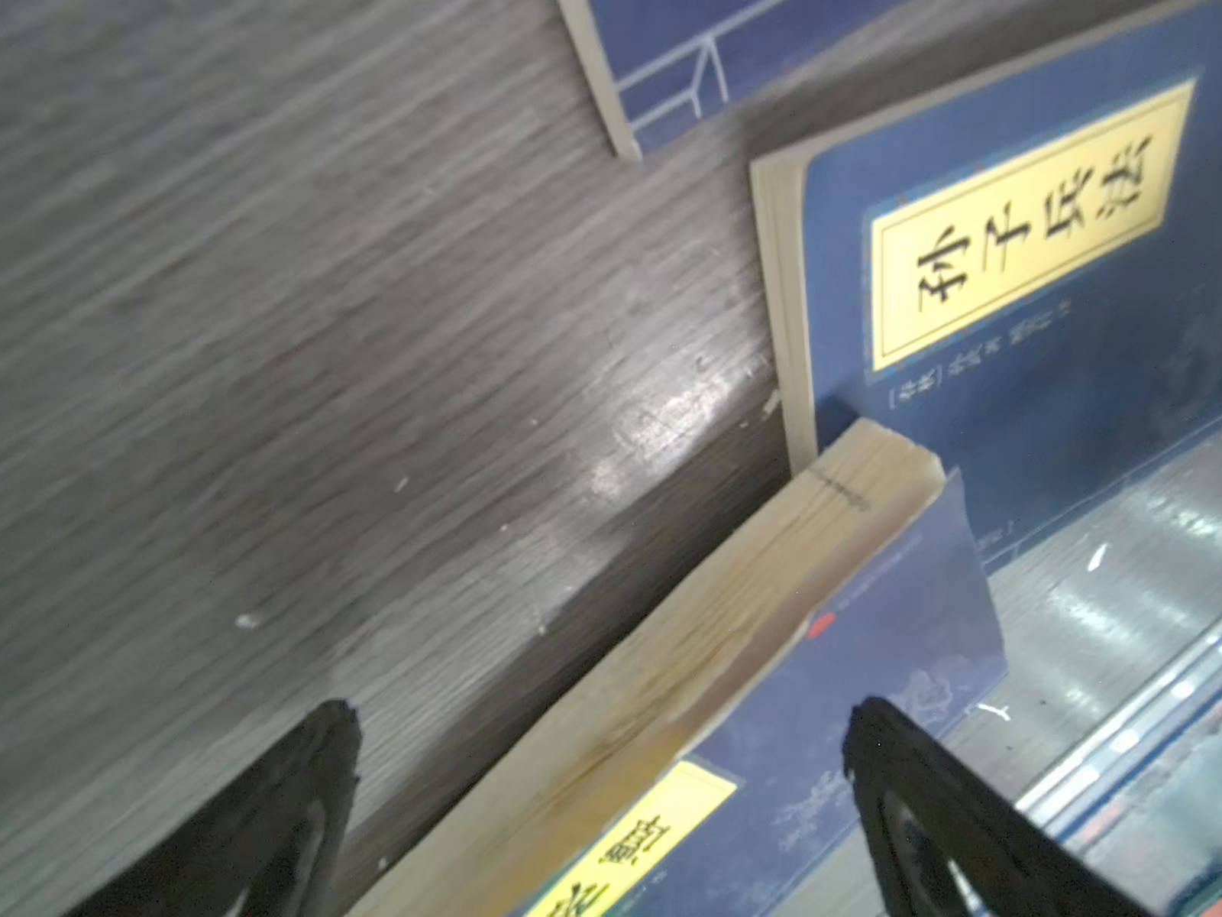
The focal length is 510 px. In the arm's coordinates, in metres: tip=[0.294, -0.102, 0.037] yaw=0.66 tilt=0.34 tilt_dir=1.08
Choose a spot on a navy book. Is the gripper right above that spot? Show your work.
Navy book: pixel (1037, 246)
Where the gripper would land: (558, 631)
Gap right in the picture ≈ 0.111 m
Gap up in the picture ≈ 0.080 m
Picture right, in the arm's axes = (cos(yaw), sin(yaw)) = (cos(0.66), sin(0.66)) = (0.790, 0.613)
Picture up, in the arm's axes = (-sin(yaw), cos(yaw)) = (-0.613, 0.790)
Move = gap right * picture right + gap up * picture up = 0.111 * (0.790, 0.613) + 0.080 * (-0.613, 0.790) = (0.039, 0.131) m
New position = tip + move = (0.294, -0.102) + (0.039, 0.131) = (0.333, 0.029) m
Length of the move = sqrt(0.039^2 + 0.131^2) = 0.137 m
Lined up (within 0.02 m)? 0.137 >= 0.02, so no
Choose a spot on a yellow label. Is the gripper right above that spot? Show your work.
Yellow label: pixel (966, 250)
Where the gripper would land: (558, 631)
Gap right in the picture ≈ 0.088 m
Gap up in the picture ≈ 0.080 m
Picture right, in the arm's axes = (cos(yaw), sin(yaw)) = (cos(0.66), sin(0.66)) = (0.790, 0.613)
Picture up, in the arm's axes = (-sin(yaw), cos(yaw)) = (-0.613, 0.790)
Move = gap right * picture right + gap up * picture up = 0.088 * (0.790, 0.613) + 0.080 * (-0.613, 0.790) = (0.020, 0.117) m
New position = tip + move = (0.294, -0.102) + (0.020, 0.117) = (0.314, 0.015) m
Length of the move = sqrt(0.020^2 + 0.117^2) = 0.119 m
Lined up (within 0.02 m)? 0.119 >= 0.02, so no
